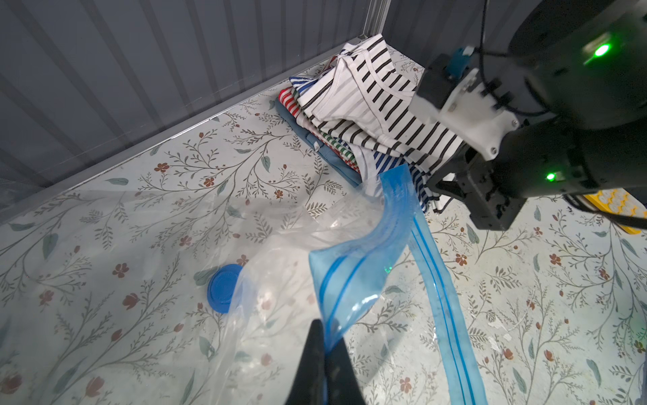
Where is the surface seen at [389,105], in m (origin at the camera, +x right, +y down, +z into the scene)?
(0.110, -0.149, 0.380)

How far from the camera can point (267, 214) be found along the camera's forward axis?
330 millimetres

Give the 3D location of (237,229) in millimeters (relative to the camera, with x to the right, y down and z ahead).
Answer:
(-119, 36, 314)

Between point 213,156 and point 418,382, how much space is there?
401 mm

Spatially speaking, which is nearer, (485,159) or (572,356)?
(485,159)

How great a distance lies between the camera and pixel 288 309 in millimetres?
275

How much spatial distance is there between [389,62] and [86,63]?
0.438 m

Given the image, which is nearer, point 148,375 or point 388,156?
point 148,375

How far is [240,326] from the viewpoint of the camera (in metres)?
0.260

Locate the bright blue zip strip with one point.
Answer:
(353,270)

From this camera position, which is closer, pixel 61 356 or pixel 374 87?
pixel 61 356

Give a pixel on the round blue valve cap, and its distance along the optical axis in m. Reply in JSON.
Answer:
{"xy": [224, 287], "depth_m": 0.272}

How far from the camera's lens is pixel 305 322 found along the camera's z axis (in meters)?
0.271

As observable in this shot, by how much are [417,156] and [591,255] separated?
33.2cm

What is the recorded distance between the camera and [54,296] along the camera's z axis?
25.0 centimetres

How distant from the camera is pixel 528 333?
0.297 metres

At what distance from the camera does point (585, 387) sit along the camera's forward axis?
0.275 m

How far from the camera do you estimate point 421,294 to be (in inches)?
12.00

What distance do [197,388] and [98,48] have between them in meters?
0.389
